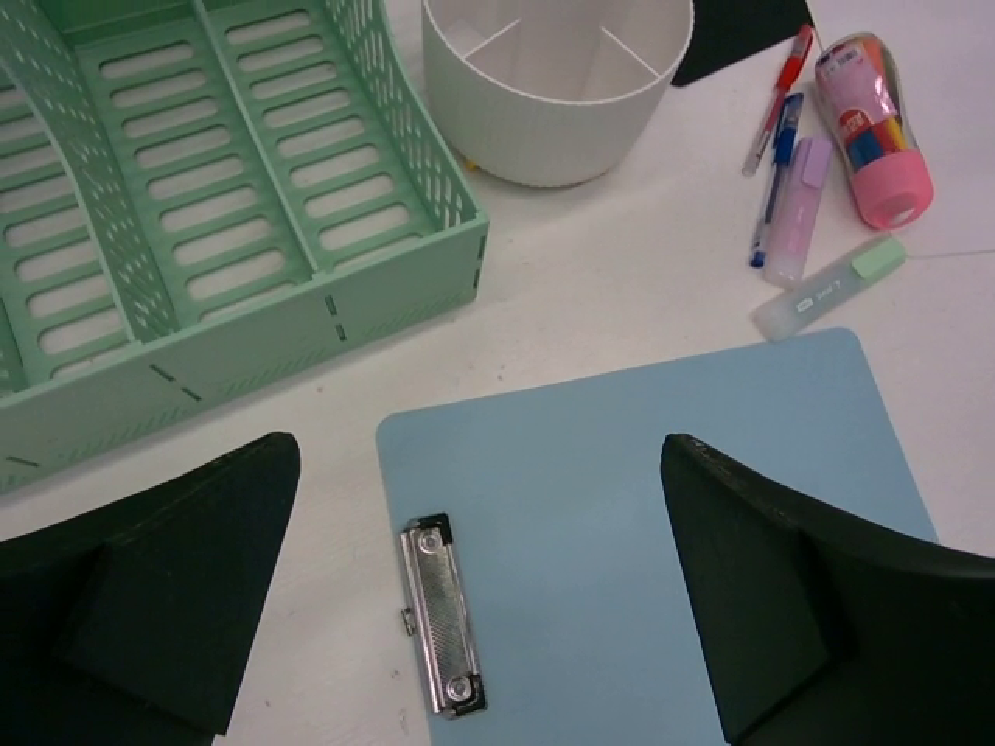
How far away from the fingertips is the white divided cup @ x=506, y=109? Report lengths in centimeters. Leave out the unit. 22.5
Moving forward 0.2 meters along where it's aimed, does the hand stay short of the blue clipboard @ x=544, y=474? no
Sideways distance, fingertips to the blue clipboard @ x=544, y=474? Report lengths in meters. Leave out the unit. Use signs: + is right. 0.030
